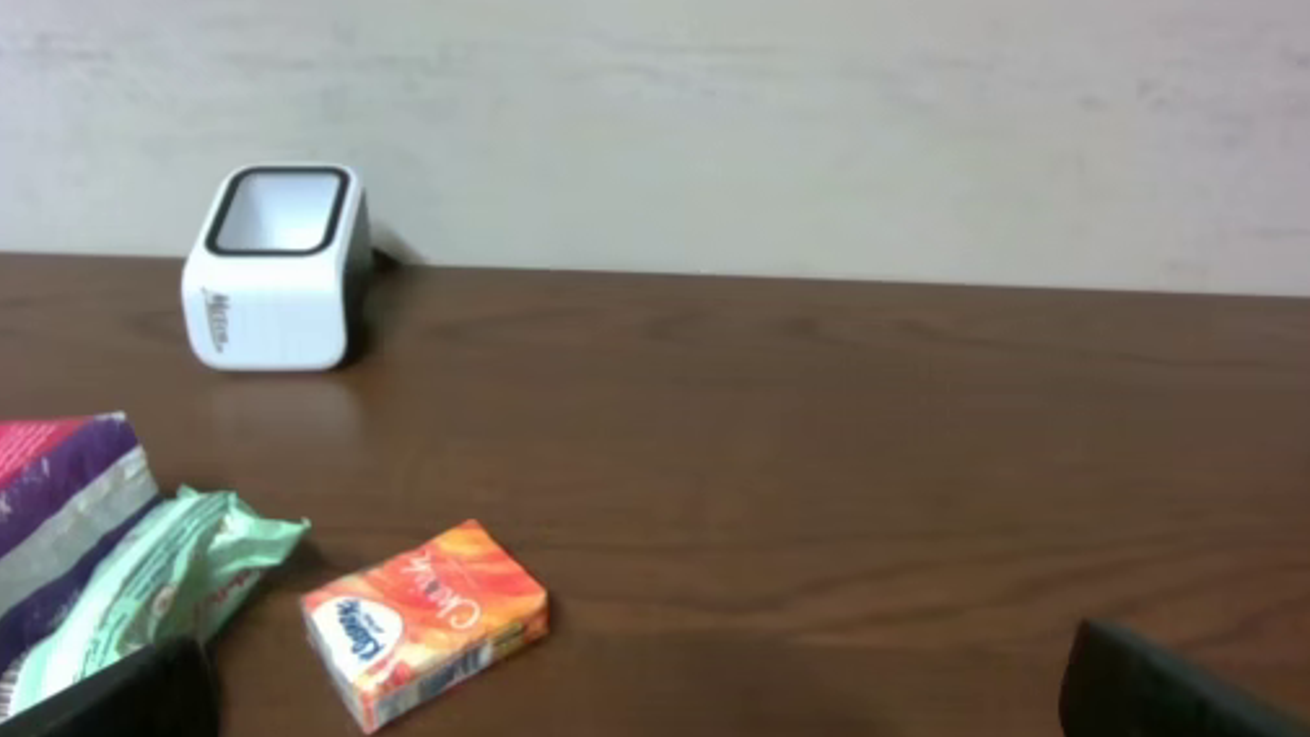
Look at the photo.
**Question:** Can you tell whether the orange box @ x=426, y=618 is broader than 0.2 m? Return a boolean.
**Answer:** False

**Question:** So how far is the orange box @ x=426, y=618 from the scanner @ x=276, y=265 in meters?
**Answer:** Approximately 0.257 m

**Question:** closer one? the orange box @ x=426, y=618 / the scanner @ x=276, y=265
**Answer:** The orange box

